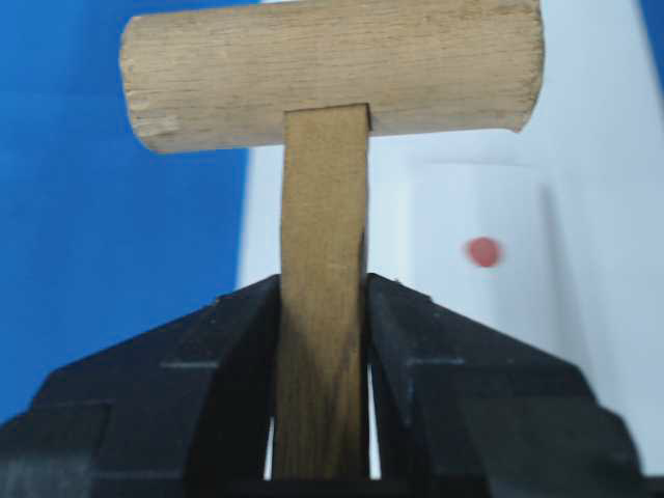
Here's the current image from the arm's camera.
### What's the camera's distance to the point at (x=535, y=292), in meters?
Maybe 0.300 meters.

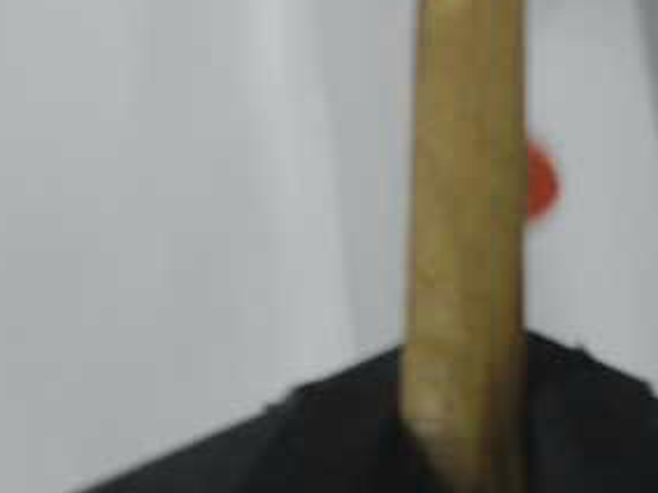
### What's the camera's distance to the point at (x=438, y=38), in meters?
Maybe 0.135 meters.

